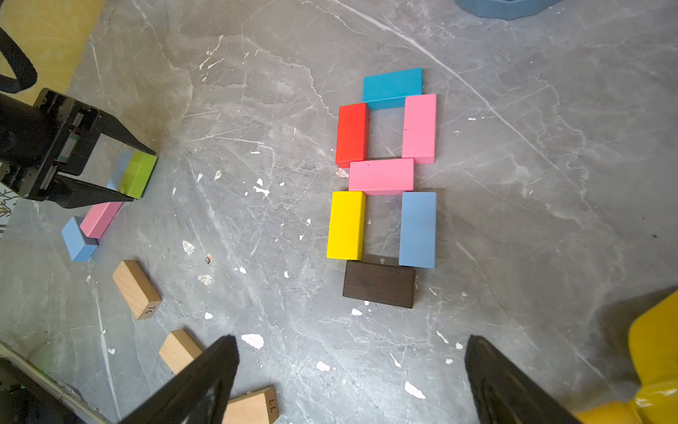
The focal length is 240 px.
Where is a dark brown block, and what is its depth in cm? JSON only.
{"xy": [379, 284], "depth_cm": 20.0}
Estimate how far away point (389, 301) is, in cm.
19.5
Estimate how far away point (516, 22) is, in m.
0.23
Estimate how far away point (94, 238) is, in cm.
33.4
